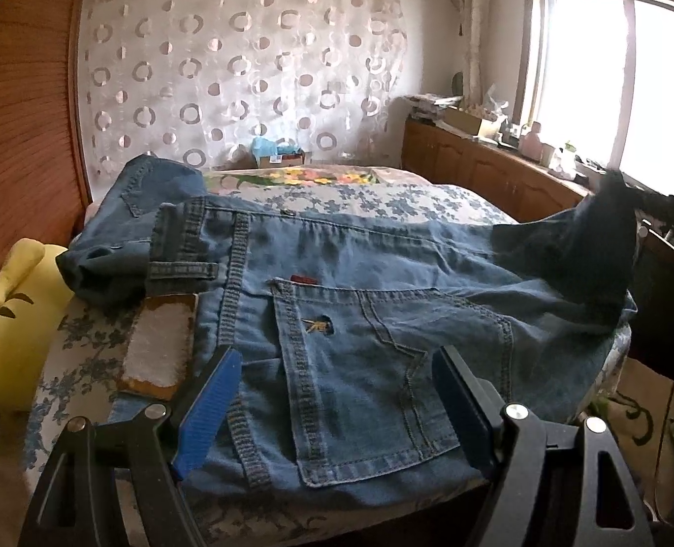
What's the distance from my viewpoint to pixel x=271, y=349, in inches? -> 7.5 in.
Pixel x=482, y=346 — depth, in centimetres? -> 20.2 cm.
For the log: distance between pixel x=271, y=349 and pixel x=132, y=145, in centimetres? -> 211.0 cm.
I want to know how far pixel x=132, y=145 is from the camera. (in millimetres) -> 1568 mm.
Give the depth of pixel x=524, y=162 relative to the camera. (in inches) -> 53.3 in.
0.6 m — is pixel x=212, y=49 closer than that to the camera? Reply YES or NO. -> NO.
